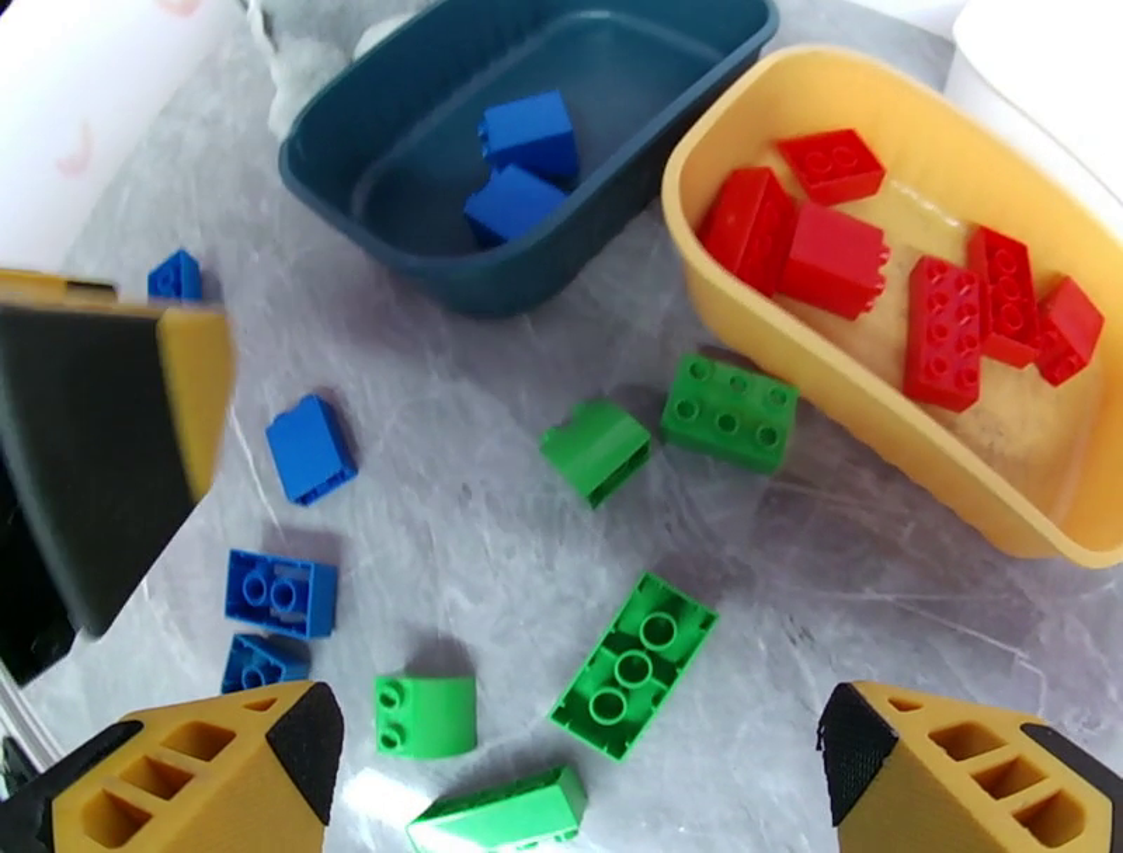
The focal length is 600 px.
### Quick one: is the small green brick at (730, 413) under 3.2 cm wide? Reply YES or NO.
NO.

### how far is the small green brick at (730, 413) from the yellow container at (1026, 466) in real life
15.1 cm.

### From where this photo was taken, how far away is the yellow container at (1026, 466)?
20.8 cm.

